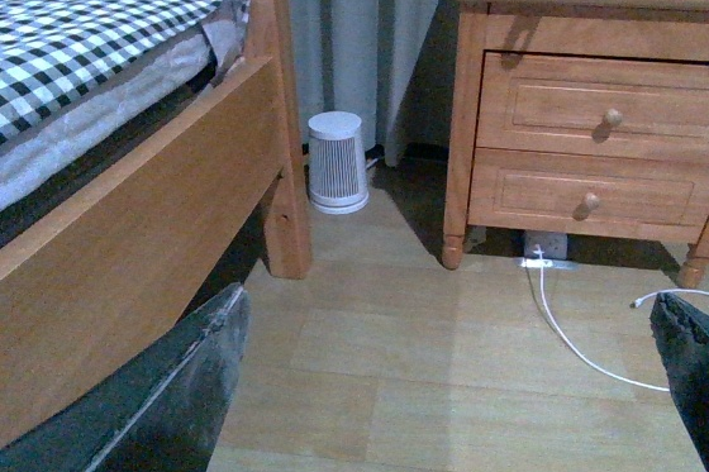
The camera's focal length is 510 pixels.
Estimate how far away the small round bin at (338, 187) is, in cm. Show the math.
Actual size ~ 21.1 cm
Edges: (337, 111), (339, 213)
Size in the image = sqrt((339 - 337)**2 + (213 - 111)**2) = 102 px
Depth = focal length * actual size / size in the image = 510 * 21.1 / 102 = 105.5 cm
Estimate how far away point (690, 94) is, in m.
0.707
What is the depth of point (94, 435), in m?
0.062
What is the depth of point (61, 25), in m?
0.400
